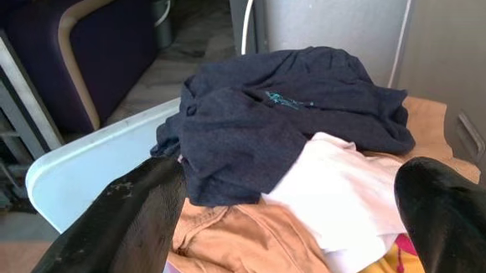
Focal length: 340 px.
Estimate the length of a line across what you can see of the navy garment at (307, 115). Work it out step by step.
True size ≈ 26.5 cm
Edges: (150, 151), (405, 94)
Apparent size = √((405 - 150)² + (151 - 94)²) = 261 px
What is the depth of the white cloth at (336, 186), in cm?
24.1
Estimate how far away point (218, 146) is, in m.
0.263
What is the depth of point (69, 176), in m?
0.376
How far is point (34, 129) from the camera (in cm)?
103.8
